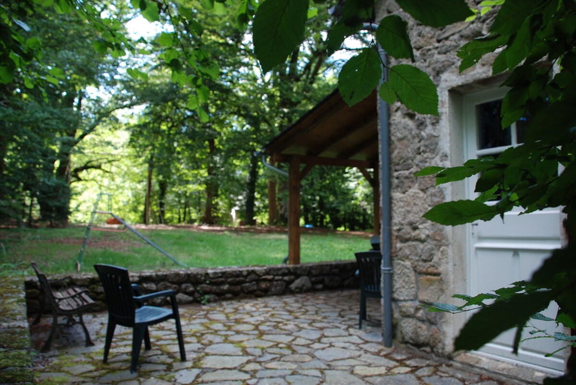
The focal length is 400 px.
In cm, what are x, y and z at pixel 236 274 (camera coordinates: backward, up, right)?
(-613, -124, -78)

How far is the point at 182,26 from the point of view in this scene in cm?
1092

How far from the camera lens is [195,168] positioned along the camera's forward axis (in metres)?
16.9

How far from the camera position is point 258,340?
4.15 m

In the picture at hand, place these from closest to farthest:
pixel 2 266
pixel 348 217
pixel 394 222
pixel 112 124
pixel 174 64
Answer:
pixel 174 64
pixel 394 222
pixel 2 266
pixel 112 124
pixel 348 217

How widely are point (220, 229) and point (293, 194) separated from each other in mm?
8632

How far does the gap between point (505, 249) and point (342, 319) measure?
7.92ft

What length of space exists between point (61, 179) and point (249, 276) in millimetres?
6229

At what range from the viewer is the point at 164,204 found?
824 inches

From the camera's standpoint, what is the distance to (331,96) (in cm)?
489

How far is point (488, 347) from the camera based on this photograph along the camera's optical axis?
319 centimetres

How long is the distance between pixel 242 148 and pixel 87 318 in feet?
30.6

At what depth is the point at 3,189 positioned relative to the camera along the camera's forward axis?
7492 mm

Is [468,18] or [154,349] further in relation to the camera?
[154,349]

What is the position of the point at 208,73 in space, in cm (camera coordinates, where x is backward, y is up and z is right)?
(-273, 81, -54)

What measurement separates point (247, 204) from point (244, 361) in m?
13.1

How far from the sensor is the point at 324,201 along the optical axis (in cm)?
1595

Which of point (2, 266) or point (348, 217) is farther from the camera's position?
point (348, 217)

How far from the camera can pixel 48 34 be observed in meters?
7.83

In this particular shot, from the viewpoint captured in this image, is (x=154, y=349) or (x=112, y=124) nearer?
(x=154, y=349)

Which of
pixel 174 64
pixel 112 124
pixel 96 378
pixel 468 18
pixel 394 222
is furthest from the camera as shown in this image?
pixel 112 124

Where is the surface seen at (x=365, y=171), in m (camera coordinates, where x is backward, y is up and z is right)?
(-7.04, 0.36, 1.34)

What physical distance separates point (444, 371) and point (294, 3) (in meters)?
3.42
